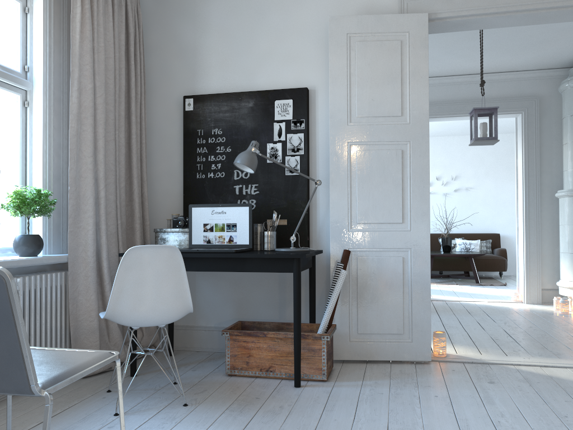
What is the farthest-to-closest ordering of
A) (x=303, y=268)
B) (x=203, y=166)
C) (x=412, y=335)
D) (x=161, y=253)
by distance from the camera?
(x=203, y=166)
(x=412, y=335)
(x=303, y=268)
(x=161, y=253)

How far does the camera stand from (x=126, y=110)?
3.57 meters

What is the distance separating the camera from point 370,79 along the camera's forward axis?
3.35m

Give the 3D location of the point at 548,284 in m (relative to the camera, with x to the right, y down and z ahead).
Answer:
(3.16, 0.73, 5.99)

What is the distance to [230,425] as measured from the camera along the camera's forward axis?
7.43 ft

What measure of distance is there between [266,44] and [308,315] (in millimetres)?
1998

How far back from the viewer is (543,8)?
3232 millimetres

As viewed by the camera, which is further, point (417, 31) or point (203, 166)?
point (203, 166)

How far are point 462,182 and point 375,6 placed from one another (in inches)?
283

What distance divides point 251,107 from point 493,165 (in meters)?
7.65

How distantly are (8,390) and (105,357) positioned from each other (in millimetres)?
362

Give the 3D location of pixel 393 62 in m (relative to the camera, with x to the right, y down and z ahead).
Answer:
(0.72, -1.09, 3.34)

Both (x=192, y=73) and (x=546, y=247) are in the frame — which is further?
(x=546, y=247)

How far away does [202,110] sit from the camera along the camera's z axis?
3.69 meters

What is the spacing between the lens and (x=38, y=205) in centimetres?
277

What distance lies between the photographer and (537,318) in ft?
16.3

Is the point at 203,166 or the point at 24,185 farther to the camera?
the point at 203,166

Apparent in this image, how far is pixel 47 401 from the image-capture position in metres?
1.37

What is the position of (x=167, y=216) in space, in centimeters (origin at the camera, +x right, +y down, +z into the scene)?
(-92, -5, 380)

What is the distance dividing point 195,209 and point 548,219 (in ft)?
15.2

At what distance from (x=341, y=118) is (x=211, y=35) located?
1.24 metres

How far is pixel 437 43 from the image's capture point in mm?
5118

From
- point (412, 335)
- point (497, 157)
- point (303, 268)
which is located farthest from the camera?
point (497, 157)
